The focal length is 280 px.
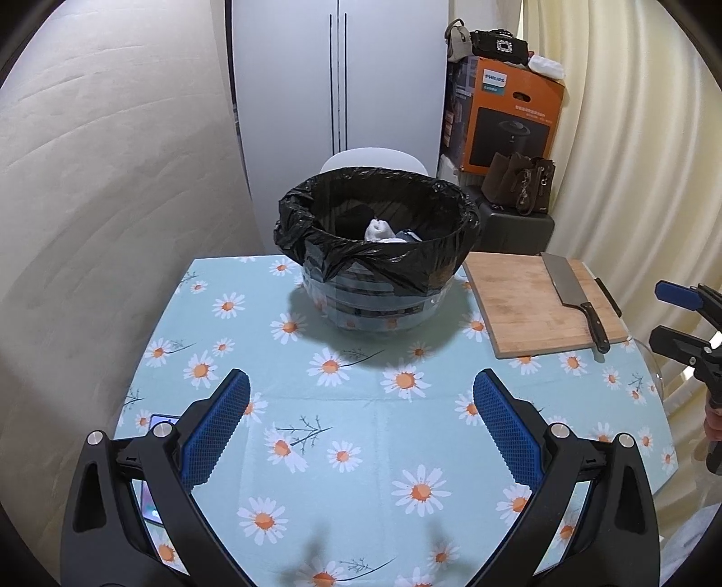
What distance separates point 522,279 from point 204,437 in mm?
566

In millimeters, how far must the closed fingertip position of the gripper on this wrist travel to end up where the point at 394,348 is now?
280

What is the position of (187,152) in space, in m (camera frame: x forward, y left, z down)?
(0.525, 0.430, -0.349)

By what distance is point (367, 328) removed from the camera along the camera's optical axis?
0.372m

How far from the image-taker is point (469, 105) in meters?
0.857

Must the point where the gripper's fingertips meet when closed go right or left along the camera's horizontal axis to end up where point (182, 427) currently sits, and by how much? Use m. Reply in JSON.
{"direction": "left", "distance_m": 0.056}

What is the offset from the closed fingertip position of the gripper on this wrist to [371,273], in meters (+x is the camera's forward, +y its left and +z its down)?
(0.158, -0.012, -0.056)

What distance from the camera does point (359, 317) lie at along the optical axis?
35.5 centimetres

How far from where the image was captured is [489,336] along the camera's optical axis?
0.411 metres

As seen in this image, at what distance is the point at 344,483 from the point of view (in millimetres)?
264

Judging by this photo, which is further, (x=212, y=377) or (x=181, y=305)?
(x=181, y=305)

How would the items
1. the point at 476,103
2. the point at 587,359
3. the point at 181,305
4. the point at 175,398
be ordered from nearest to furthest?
1. the point at 175,398
2. the point at 587,359
3. the point at 181,305
4. the point at 476,103

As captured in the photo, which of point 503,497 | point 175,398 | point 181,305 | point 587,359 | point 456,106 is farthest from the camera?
point 456,106

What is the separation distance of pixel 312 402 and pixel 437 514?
213 millimetres

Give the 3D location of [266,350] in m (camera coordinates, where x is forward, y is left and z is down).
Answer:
(0.395, 0.140, 0.085)

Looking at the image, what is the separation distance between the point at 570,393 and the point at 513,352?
5.00 inches

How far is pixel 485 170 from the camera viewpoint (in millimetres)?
1034

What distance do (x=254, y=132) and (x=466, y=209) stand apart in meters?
1.230

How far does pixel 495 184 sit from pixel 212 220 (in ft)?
3.320

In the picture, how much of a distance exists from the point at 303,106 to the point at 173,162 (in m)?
0.830

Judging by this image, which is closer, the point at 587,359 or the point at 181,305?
the point at 587,359

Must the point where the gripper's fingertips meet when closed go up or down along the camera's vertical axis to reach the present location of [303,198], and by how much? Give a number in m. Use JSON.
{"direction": "up", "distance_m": 0.157}

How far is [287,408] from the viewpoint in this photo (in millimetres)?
331

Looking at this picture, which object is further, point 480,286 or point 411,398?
point 480,286

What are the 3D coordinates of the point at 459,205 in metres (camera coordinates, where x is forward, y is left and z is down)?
(0.359, -0.138, -0.124)

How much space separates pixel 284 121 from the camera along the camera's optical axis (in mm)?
1102

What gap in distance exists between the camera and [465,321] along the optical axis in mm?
437
